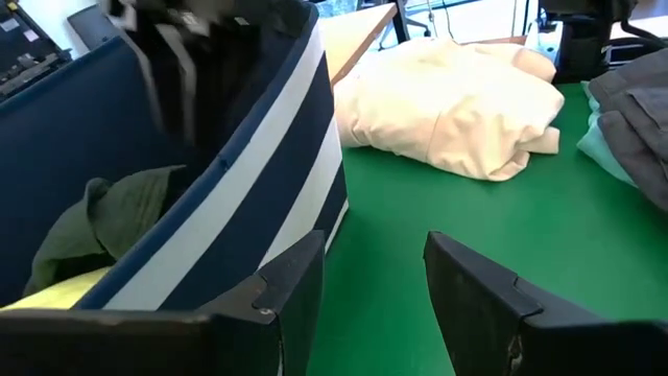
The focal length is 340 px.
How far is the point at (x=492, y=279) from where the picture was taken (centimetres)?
7.3

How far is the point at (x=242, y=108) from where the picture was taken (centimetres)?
22.9

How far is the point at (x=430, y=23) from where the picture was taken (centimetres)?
305.4

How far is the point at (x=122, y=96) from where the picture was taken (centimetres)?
38.9

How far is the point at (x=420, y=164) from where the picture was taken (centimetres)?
47.8

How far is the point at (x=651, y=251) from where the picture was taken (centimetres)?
29.5

